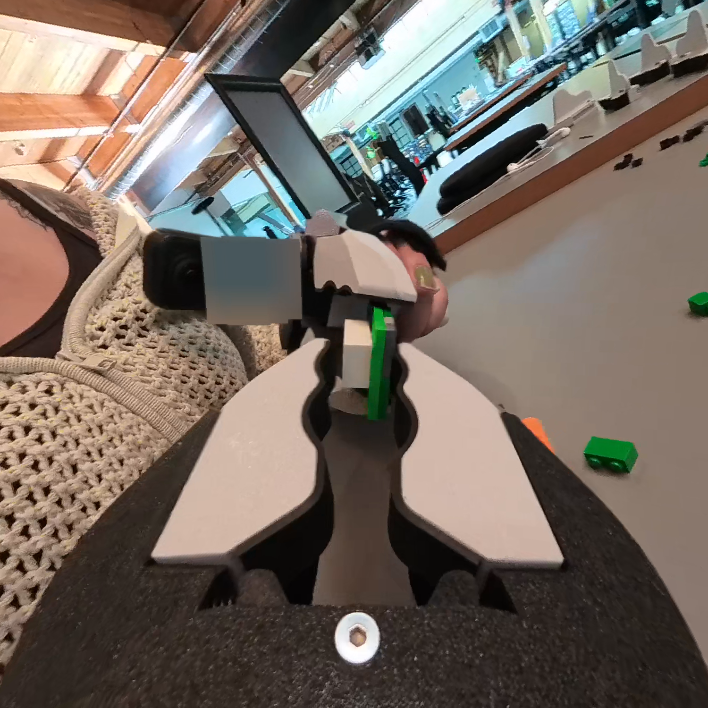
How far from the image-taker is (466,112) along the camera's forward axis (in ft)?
16.828

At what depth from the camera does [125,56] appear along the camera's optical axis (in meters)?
4.466

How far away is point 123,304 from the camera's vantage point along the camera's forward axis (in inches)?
9.05

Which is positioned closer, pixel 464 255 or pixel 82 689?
pixel 82 689

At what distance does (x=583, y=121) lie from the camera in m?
0.610

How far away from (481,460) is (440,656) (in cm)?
4.1

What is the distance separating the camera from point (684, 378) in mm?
169

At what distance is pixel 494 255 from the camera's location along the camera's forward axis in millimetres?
447

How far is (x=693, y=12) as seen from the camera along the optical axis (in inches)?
17.45

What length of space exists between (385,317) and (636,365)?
5.77 inches

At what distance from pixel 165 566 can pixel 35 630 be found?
0.017 metres

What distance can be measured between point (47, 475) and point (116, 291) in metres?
0.127

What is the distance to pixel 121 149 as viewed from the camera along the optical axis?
16.601 ft

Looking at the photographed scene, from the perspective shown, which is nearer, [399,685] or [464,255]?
[399,685]

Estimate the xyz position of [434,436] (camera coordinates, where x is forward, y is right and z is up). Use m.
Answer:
(0.085, 0.019, -0.019)

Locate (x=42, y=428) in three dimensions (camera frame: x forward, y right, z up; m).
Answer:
(0.166, -0.134, -0.033)

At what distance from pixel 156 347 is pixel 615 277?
308 millimetres

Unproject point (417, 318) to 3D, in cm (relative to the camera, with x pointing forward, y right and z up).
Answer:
(23.5, 4.0, 2.1)

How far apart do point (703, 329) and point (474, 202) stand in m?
0.481

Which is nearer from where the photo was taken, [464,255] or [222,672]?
[222,672]

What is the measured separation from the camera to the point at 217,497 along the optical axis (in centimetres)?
7.1
